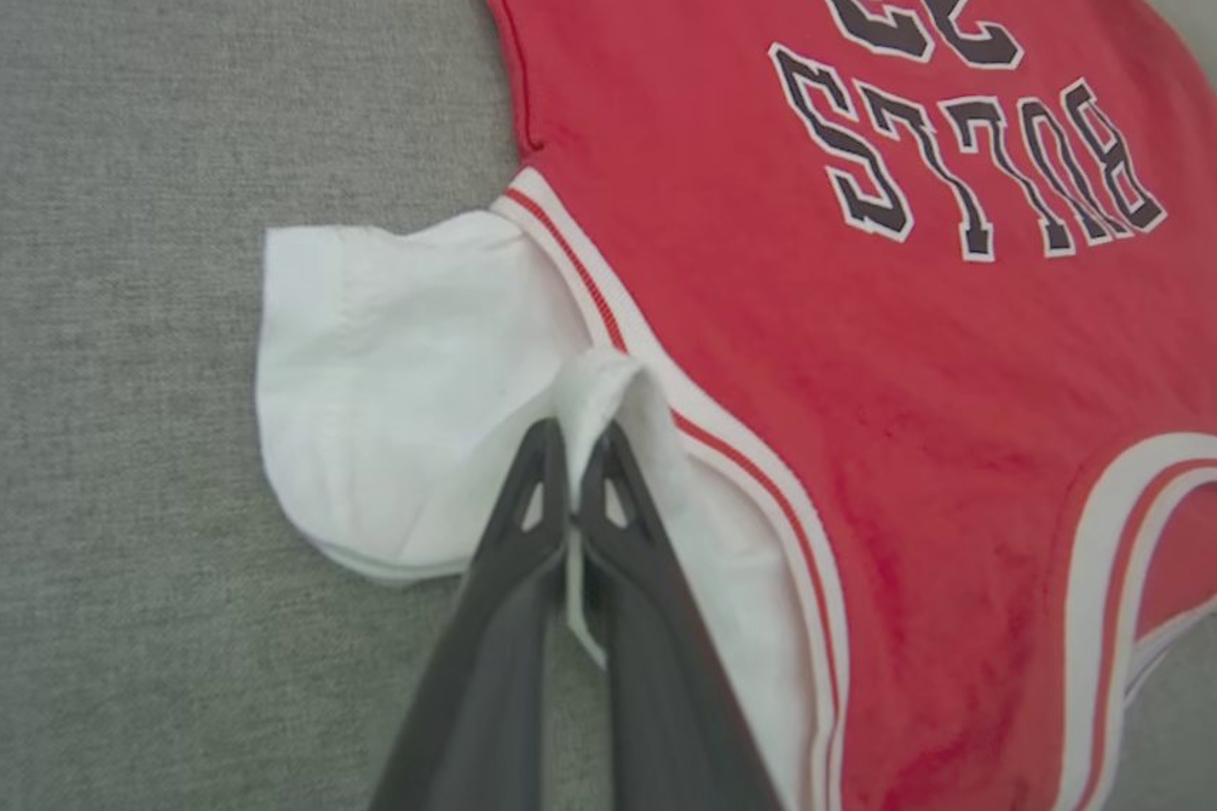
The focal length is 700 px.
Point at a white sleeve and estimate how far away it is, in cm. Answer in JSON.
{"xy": [421, 334], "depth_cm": 13.6}
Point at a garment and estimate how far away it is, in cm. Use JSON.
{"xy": [1055, 369], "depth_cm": 19.1}
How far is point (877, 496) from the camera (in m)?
0.16
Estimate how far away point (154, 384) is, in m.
0.13
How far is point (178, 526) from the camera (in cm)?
12.1
